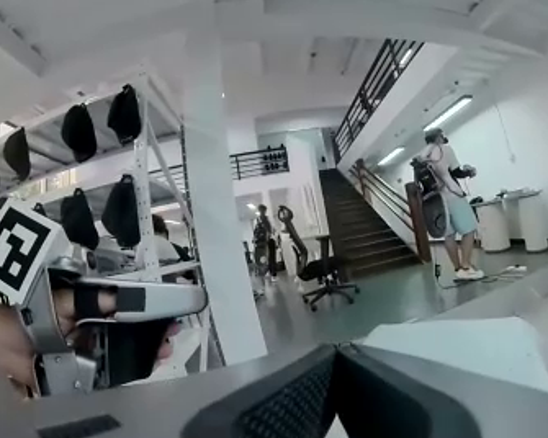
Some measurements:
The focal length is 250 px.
Comparing how far the cloth at [471, 344] and the spot at [442, 84] are from the camera, the farther is the spot at [442, 84].
The distance between the lens and the spot at [197, 62] is 1.62 m.
Given the spot at [326, 231] and the spot at [234, 285], the farther one from the lens is the spot at [326, 231].
The spot at [269, 340] lies at roughly 1.92 m from the camera.
Measured in 3D, the distance from the spot at [269, 340] to the cloth at [471, 344] is 1.66 m.
